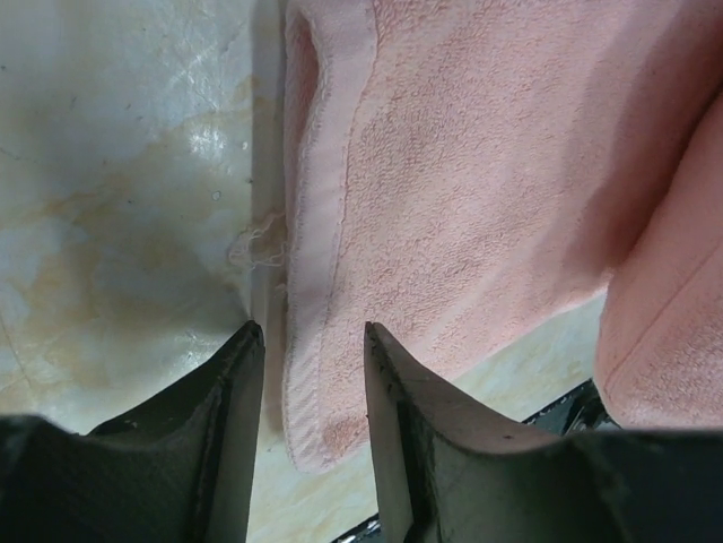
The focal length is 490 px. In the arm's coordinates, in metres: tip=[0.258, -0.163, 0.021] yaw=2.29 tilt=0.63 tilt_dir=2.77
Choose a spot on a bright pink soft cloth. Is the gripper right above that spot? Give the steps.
Bright pink soft cloth: pixel (493, 115)
Going straight down, the gripper lands at: (307, 328)
Offset right in the picture ≈ 0.066 m
Offset up in the picture ≈ 0.057 m
Picture right, in the arm's axes = (cos(yaw), sin(yaw)) = (cos(2.29), sin(2.29)) = (-0.659, 0.752)
Picture up, in the arm's axes = (-sin(yaw), cos(yaw)) = (-0.752, -0.659)
Move = offset right × picture right + offset up × picture up = 0.066 × (-0.659, 0.752) + 0.057 × (-0.752, -0.659) = (-0.086, 0.012) m
Target = tip + move = (0.258, -0.163) + (-0.086, 0.012) = (0.172, -0.151) m
Distance to move = √((-0.086)² + 0.012²) = 0.087 m
Lined up (within 0.02 m)? 0.087 ≥ 0.02, so no
